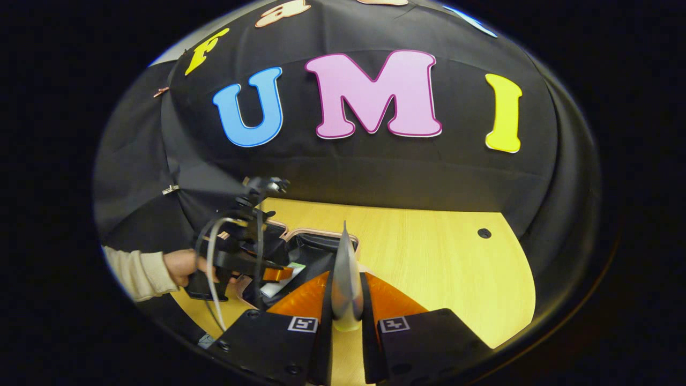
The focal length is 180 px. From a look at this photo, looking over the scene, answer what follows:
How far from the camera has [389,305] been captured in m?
0.08

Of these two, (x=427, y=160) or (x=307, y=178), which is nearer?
(x=427, y=160)

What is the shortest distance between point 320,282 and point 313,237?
0.39 meters

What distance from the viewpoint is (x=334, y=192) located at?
672 mm

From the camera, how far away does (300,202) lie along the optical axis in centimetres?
79.4

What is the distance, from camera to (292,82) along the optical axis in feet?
1.31

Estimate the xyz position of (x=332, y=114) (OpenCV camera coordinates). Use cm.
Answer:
(-3.3, -28.0, 45.1)

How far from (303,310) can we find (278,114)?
58.7 cm

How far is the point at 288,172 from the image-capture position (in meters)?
0.65

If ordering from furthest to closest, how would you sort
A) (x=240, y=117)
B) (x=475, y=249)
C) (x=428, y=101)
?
(x=240, y=117), (x=475, y=249), (x=428, y=101)

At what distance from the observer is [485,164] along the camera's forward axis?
41.9 centimetres

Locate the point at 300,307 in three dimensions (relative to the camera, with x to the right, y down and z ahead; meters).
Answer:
(-0.025, 0.071, 0.078)

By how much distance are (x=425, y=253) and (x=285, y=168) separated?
596 mm

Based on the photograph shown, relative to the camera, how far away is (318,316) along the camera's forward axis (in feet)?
0.23

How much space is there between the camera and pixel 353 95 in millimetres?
396

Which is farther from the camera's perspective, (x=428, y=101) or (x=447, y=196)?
(x=447, y=196)

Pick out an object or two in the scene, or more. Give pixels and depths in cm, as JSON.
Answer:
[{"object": "silver tube", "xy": [345, 279], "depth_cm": 8.9}]

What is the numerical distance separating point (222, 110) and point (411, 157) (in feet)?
2.43
